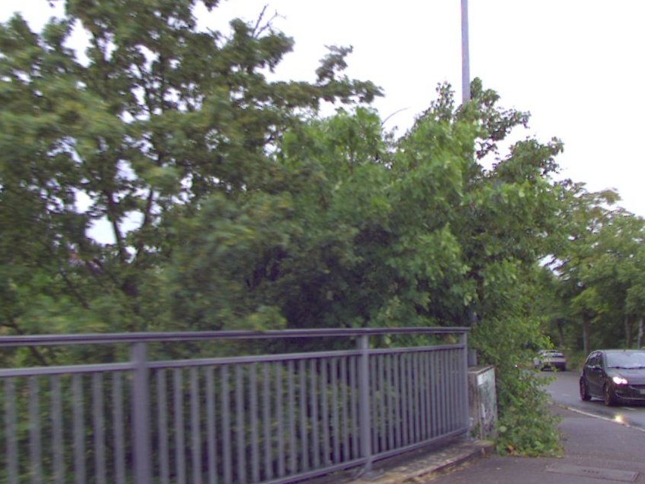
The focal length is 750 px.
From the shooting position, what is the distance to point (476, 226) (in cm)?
1036

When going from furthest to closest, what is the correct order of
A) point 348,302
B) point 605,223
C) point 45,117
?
1. point 605,223
2. point 348,302
3. point 45,117

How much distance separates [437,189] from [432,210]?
1.30m

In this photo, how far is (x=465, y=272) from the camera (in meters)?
9.15

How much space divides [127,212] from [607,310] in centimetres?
5044

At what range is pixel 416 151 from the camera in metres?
8.82

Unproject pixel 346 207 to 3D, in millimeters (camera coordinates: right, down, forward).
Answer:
(228, -316, 7405)

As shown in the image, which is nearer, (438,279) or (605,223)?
(438,279)

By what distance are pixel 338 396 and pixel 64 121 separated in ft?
9.43

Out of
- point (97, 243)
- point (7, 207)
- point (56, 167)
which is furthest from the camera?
point (97, 243)

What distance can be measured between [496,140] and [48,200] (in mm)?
6223

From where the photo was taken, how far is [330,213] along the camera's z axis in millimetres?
8140

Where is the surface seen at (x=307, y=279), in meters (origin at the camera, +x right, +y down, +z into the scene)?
(-0.18, 0.43, 9.02)

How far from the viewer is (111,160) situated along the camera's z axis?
6.36 metres

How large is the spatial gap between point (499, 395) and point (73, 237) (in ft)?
17.7

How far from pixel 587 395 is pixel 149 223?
60.3ft

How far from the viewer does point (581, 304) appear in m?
51.9

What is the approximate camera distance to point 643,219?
45252mm

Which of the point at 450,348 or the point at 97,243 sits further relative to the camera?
the point at 450,348

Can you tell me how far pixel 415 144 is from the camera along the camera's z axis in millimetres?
8926

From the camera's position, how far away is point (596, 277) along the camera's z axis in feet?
144

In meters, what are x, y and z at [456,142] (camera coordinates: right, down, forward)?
(1.64, -1.17, 9.51)

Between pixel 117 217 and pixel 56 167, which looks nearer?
pixel 56 167
